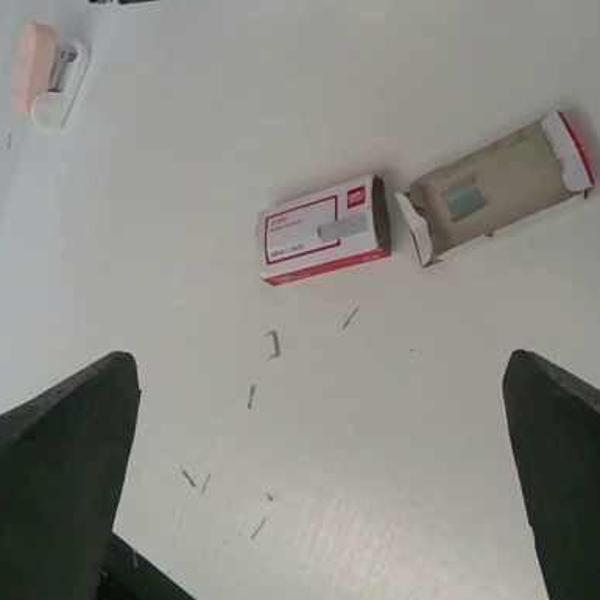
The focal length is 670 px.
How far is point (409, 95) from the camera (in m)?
0.32
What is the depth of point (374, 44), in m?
0.34
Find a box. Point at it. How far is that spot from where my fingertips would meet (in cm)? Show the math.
Where the fingertips would meet: pixel (320, 364), depth: about 14.9 cm
Box: pixel (324, 232), depth: about 31.5 cm
Forward = object depth - fingertip depth = 31.5 - 14.9 = 16.6 cm
Right of the fingertips: about 0.0 cm
Down from the fingertips: about -4.3 cm
Distance = sqrt(forward^2 + right^2 + down^2) = sqrt(16.6^2 + 0.0^2 + (-4.3)^2) = 17.1 cm
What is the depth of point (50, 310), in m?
0.45
